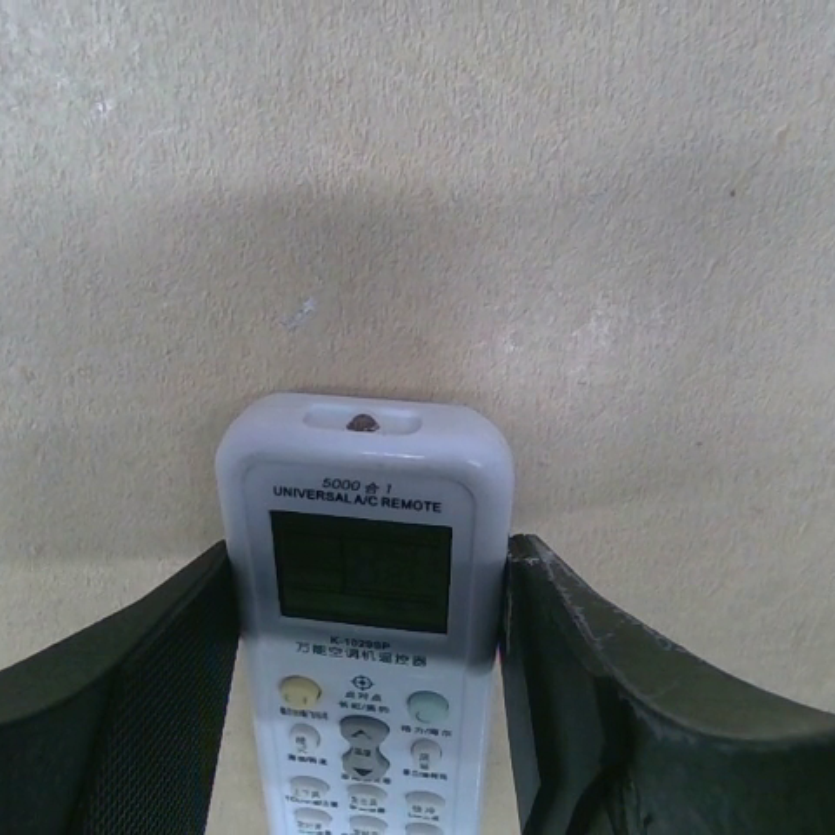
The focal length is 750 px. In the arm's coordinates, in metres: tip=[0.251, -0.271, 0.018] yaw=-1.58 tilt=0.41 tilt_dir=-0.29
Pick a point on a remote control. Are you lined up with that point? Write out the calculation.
Remote control: at (366, 482)
Where the gripper would land: (381, 546)
Offset right in the image ≈ -0.004 m
Offset up in the image ≈ 0.026 m
Image right, in the arm's axes = (cos(yaw), sin(yaw)) = (cos(-1.58), sin(-1.58)) = (-0.009, -1.000)
Image up, in the arm's axes = (-sin(yaw), cos(yaw)) = (1.000, -0.009)
Move = offset right · image right + offset up · image up = -0.004 · (-0.009, -1.000) + 0.026 · (1.000, -0.009) = (0.026, 0.004) m
New position = tip + move = (0.251, -0.271) + (0.026, 0.004) = (0.277, -0.267) m
Distance to move = √(0.026² + 0.004²) = 0.026 m
Lined up (within 0.02 m)? 0.026 ≥ 0.02, so no
